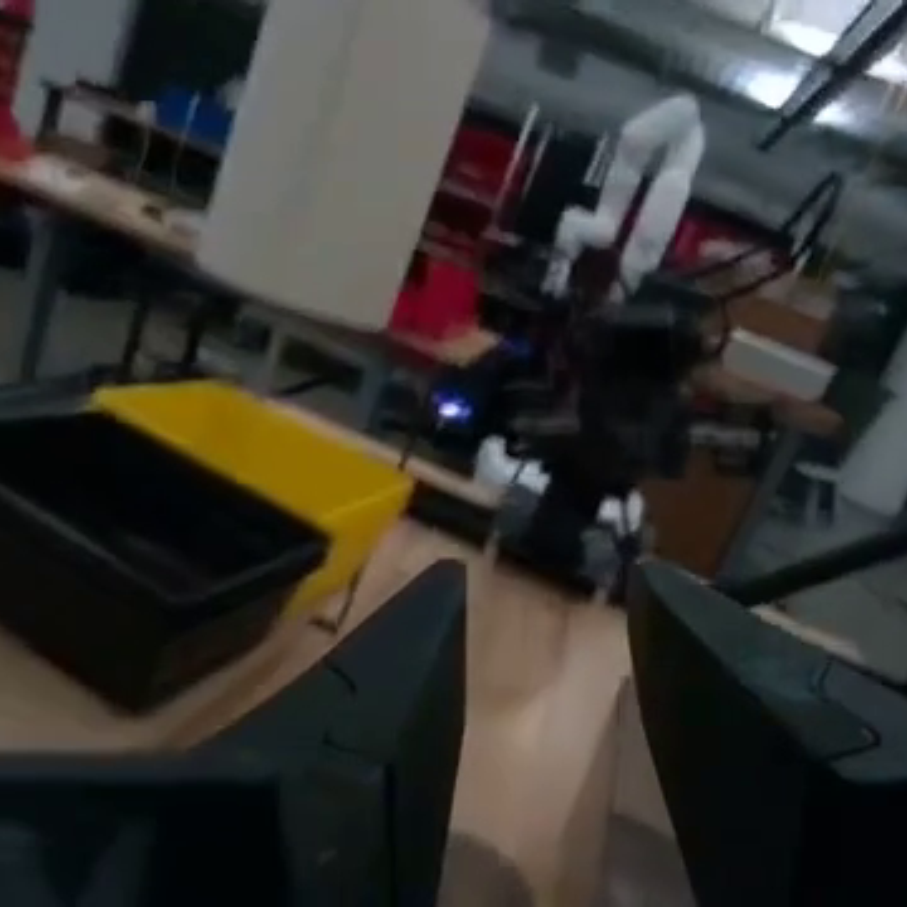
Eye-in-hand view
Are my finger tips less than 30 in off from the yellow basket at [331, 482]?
yes
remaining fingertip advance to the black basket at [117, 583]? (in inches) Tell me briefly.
About 7 in along the axis.
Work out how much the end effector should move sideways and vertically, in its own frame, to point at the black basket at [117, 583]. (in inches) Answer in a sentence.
Aligning the claw with the black basket at [117, 583] in the gripper's frame takes 6 in to the left and 4 in down.
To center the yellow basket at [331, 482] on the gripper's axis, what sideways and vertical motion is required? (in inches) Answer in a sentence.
Move the gripper 4 in to the left and 5 in down.
